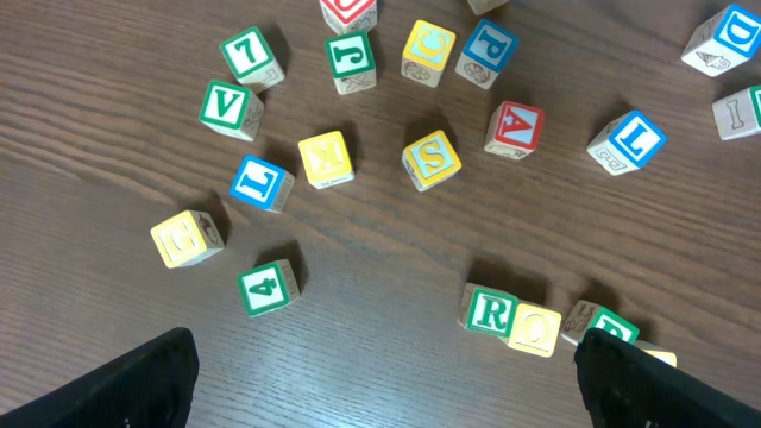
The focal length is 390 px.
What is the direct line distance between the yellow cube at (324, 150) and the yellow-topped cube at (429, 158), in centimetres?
7.1 cm
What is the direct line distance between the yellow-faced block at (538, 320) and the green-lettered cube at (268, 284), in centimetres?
17.8 cm
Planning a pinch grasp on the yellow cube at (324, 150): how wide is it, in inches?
1.2 in
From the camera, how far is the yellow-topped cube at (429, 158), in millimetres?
259 mm
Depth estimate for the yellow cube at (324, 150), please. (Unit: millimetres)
260 mm
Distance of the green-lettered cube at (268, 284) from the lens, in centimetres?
25.4 cm
